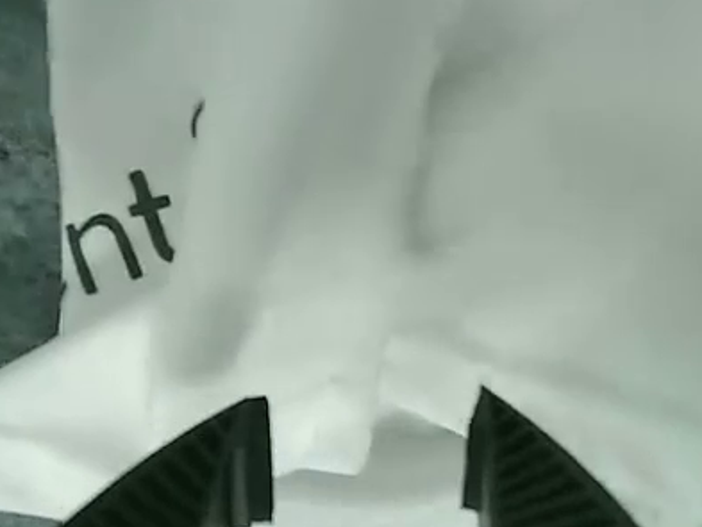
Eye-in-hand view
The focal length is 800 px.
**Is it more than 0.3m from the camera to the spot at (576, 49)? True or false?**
False.

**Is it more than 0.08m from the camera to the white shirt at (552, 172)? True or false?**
True.

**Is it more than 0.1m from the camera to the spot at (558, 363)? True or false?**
True.

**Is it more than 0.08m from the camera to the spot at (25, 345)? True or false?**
True.

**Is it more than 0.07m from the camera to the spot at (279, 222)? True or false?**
True.

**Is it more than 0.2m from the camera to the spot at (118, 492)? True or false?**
False.

